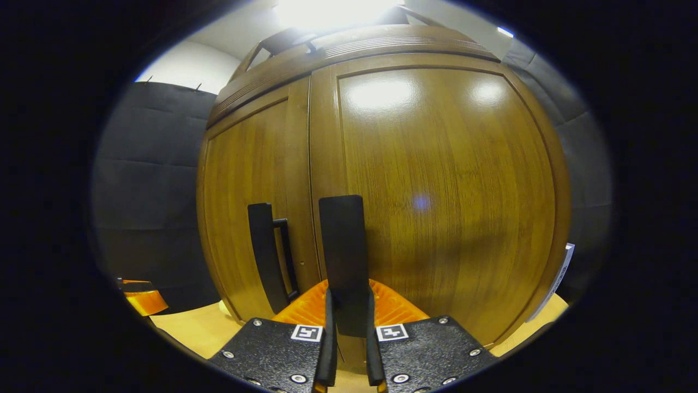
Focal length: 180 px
Which sits further from the lens, the point at (216, 167) or the point at (372, 106)? Answer in a sentence.
Answer:
Of the point at (372, 106) and the point at (216, 167), the one with the larger depth is the point at (216, 167).
In three-dimensional space, how far apart are the point at (372, 106) and the point at (439, 127)? Answer in a sentence.
Answer:
The distance from the point at (372, 106) to the point at (439, 127) is 6.8 centimeters.
how far apart the point at (216, 167) and the point at (375, 130)
Answer in a sentence.
Answer:
Taking depth into account, the point at (216, 167) and the point at (375, 130) are 25.8 centimeters apart.
Tell me the distance between the camera and the point at (459, 93). Answer in a sentence.
Answer:
In this image, the depth of the point at (459, 93) is roughly 12.0 centimeters.
Relative to the camera, is the point at (316, 224) farther off than the point at (438, 136)?
Answer:
yes
Tell me how far into the scene the point at (439, 127) sits, measured from the camera. Answer in a sentence.
Answer:
The point at (439, 127) has a depth from the camera of 12.9 centimeters.
Where along the depth axis is the point at (375, 130), counting from the camera? Answer in a sentence.
Answer:
The point at (375, 130) sits 14.6 centimeters from the camera.
